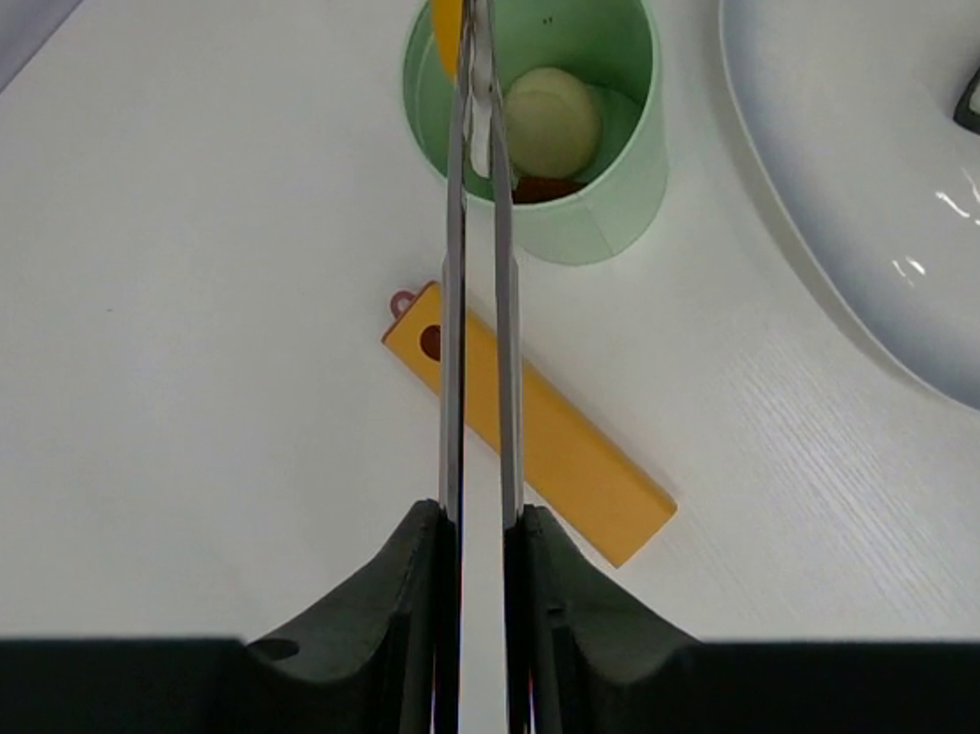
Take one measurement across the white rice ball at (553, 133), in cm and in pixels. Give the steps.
Actual span ≈ 5.5 cm
Edges: (553, 68), (553, 177)
Apparent span = 177 − 68 = 109 px
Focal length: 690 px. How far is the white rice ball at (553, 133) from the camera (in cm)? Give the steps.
Distance = focal length × actual span ÷ apparent span = 690 × 5.5 ÷ 109 = 34.8 cm
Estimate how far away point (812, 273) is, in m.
0.385
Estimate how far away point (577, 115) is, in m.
0.360
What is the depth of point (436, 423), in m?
0.449
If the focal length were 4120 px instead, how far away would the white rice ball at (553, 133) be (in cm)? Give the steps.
Distance = focal length × actual span ÷ apparent span = 4120 × 5.5 ÷ 109 = 207.9 cm
